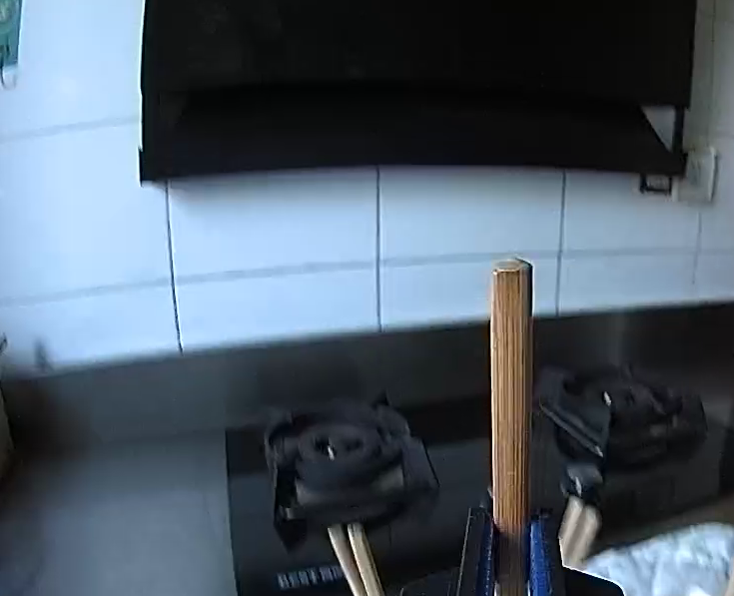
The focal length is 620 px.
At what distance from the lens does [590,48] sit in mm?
882

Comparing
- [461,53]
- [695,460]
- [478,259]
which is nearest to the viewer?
[695,460]

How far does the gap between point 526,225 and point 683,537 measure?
2.016ft

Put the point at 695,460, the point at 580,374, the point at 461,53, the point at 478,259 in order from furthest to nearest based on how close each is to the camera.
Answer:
the point at 478,259, the point at 580,374, the point at 461,53, the point at 695,460

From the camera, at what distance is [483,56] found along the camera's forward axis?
85.4 centimetres

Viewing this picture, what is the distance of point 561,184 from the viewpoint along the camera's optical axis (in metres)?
1.026

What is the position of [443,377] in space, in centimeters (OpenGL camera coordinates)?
(12.9, -13.5, -103.2)

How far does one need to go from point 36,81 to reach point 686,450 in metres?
1.118

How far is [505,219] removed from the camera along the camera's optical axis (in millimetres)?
1020

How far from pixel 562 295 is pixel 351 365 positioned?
1.327ft

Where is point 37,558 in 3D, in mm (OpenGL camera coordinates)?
(-415, -285, -617)

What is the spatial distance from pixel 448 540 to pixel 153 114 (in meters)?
0.674

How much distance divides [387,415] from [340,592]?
0.983 ft

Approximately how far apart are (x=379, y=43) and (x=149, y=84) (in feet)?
1.052

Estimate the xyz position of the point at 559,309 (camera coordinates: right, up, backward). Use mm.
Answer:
(349, -19, -1084)

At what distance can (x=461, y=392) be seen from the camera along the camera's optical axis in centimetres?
102.5

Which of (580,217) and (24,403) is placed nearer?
(24,403)

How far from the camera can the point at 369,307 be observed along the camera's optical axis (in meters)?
1.008

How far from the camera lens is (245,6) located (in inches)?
30.22

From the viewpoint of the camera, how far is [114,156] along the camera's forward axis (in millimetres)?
864

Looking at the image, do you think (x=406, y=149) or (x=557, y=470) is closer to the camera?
(x=557, y=470)

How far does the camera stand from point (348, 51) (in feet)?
2.670
